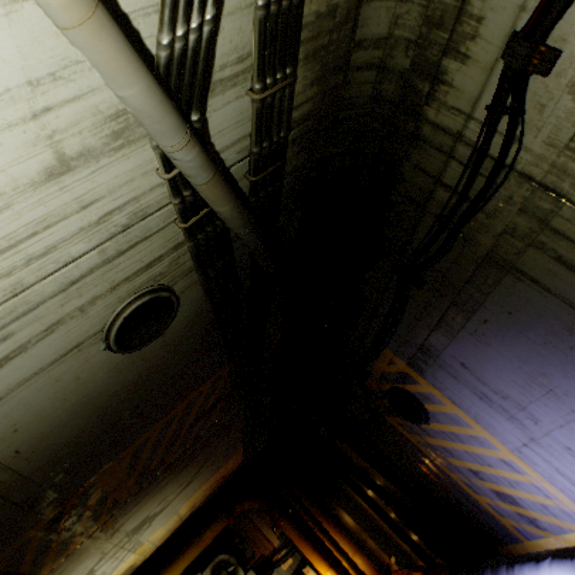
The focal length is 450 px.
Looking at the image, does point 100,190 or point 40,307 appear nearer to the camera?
point 100,190

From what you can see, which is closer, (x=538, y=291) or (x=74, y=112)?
(x=74, y=112)

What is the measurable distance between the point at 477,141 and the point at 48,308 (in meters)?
4.01

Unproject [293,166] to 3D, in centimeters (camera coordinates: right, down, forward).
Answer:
(5, -128, 479)

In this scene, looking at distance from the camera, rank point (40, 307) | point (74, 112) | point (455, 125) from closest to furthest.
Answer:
1. point (74, 112)
2. point (40, 307)
3. point (455, 125)

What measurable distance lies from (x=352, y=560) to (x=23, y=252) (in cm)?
1196

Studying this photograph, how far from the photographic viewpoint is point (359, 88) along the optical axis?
4667 millimetres

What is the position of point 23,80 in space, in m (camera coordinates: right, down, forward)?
(-1.34, -1.05, 2.23)

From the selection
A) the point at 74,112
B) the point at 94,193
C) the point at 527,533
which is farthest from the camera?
the point at 527,533

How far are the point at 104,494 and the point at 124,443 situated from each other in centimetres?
132

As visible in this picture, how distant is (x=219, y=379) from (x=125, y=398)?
2203 millimetres

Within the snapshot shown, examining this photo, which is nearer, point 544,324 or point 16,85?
point 16,85

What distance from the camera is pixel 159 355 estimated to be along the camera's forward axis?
17.2ft

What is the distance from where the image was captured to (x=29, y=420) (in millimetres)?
4135

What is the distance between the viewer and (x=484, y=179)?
4.54 metres

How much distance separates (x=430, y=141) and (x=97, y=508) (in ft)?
22.9

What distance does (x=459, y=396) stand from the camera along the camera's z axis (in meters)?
6.92

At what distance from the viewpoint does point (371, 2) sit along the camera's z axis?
3.95m

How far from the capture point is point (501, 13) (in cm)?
359

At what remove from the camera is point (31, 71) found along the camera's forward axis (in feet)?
7.33

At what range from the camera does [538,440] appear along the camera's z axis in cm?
623

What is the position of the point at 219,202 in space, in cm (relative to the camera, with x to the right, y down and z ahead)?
(-57, -71, 372)

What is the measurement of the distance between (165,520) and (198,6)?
11.3m
